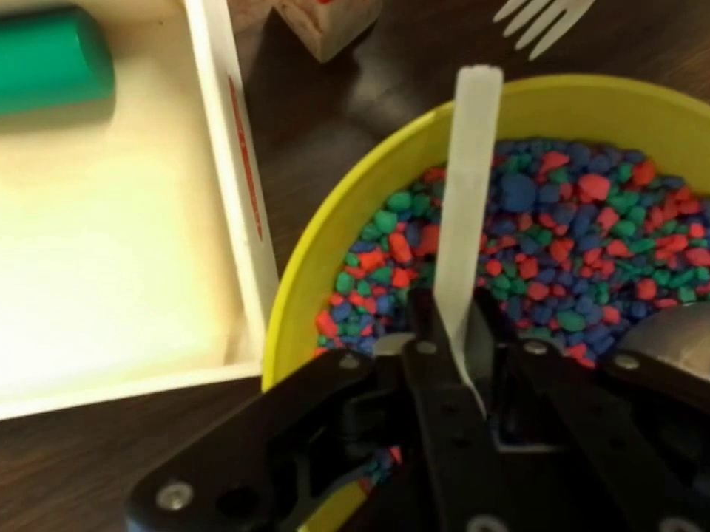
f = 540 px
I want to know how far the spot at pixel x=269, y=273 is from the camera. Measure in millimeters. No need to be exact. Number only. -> 193
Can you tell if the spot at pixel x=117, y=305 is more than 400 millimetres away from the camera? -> No.
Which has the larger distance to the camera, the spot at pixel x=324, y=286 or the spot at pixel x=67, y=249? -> spot at pixel x=67, y=249
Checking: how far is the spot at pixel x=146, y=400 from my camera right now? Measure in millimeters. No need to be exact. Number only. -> 214
